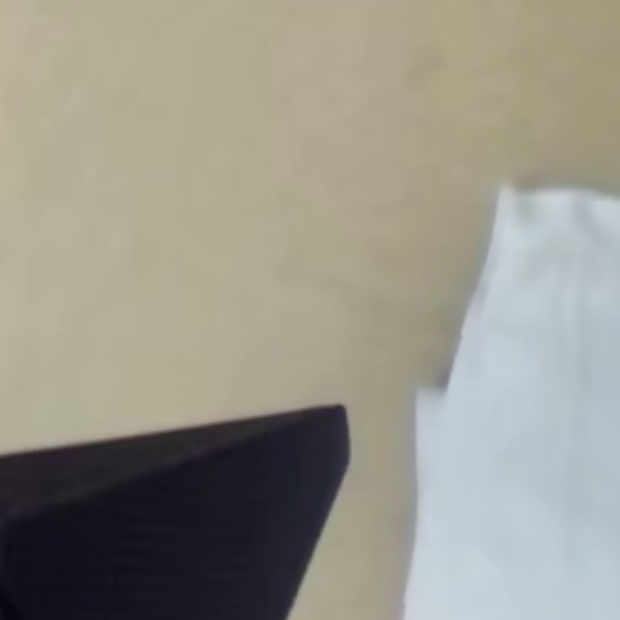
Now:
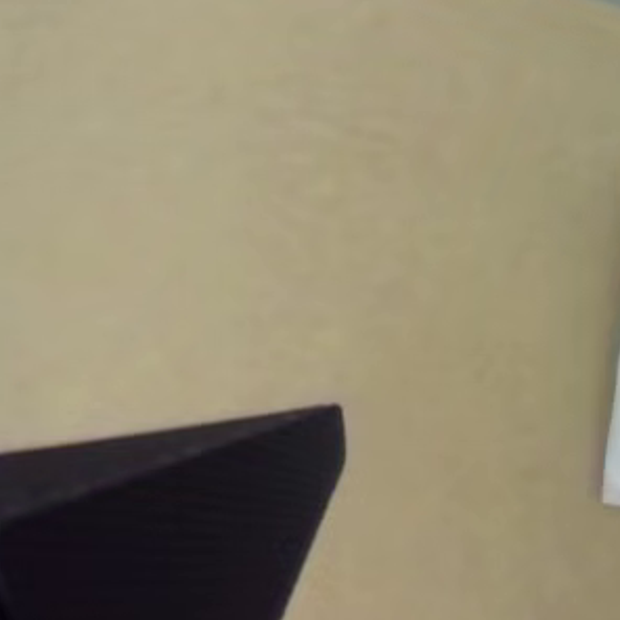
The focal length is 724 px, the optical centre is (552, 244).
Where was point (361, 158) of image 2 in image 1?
[386, 361]
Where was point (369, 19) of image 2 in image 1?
[395, 58]
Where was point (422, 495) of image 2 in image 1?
out of view
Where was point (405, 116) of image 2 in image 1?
[467, 263]
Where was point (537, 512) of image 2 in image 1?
out of view
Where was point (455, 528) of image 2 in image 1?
out of view
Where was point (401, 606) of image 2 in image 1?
out of view
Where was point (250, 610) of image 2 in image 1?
on the gripper
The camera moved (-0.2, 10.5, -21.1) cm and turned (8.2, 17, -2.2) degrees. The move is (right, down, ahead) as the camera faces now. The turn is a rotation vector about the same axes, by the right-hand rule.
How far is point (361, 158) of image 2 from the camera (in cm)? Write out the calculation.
Same point in image 1: (386, 361)
Lens distortion: small
Corrected for the turn = (386, 361) rotated by (-8.2, -17, 2.2) degrees = (116, 482)
Shift in y = 482 - 158 = 324 px
Pixels from centre = 482 - 244 = 238 px
Depth = (focal length * move down - pixels from centre * move ahead) / shift = (724 * 10.5 - 238 * (-21.1)) / 324 = (7602 - (-5021.8)) / 324 = 12623.8 / 324 = 39.0 cm
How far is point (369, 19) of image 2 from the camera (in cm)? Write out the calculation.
Same point in image 1: (395, 58)
Lens distortion: too large to triangulate
Depth: about 41.7 cm
